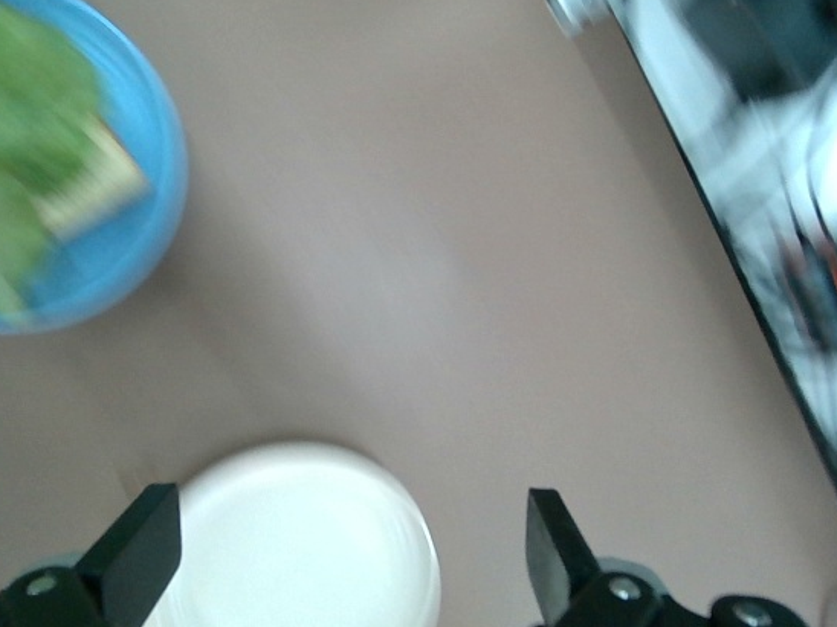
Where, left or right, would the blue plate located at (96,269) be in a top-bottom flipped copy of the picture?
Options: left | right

left

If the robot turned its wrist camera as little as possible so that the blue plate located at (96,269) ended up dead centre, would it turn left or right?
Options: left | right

left

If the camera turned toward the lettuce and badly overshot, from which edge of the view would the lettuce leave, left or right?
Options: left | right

right

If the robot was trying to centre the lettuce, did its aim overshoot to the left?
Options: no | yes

no

